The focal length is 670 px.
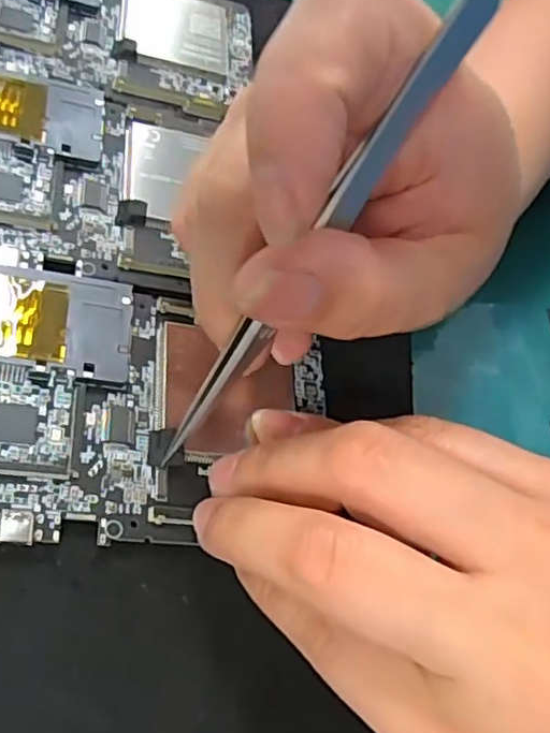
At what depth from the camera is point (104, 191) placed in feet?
0.683

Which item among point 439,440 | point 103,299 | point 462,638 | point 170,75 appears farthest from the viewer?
point 170,75

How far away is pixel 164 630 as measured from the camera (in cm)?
16.1

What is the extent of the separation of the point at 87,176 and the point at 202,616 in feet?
0.449

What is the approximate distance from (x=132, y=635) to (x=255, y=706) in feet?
0.110

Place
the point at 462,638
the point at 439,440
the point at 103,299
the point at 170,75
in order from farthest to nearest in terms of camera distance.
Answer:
the point at 170,75 → the point at 103,299 → the point at 439,440 → the point at 462,638

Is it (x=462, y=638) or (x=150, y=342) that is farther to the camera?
(x=150, y=342)

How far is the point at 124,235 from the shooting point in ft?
0.669

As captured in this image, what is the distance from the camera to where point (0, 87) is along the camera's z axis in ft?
0.673

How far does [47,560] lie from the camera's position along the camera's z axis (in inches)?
6.25

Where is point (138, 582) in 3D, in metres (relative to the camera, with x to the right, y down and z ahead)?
(-0.035, 0.054, 0.165)

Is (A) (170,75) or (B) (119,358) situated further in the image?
(A) (170,75)

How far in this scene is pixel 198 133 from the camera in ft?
0.761

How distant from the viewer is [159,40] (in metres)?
0.245

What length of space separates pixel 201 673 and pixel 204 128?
6.87 inches

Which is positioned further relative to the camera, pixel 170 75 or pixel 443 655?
pixel 170 75

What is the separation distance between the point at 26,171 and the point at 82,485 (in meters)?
0.101

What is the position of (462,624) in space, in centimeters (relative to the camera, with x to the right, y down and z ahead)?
(3.2, 4.6, 12.4)

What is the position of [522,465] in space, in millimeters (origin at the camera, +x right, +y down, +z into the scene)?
(53, 22, 154)

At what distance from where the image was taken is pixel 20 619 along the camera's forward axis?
0.497 feet

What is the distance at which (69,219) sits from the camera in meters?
0.199

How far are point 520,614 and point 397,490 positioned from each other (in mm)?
30

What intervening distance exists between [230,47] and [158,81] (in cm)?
4.1
